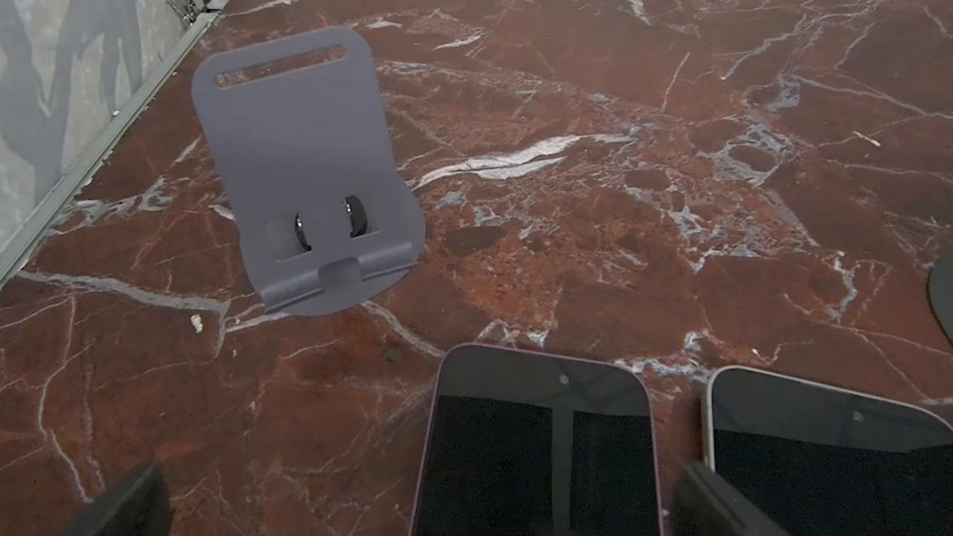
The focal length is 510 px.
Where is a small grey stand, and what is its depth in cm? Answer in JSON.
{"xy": [329, 216], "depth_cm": 18.6}
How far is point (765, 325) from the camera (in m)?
0.193
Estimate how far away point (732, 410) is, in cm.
16.6
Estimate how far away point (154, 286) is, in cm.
22.4
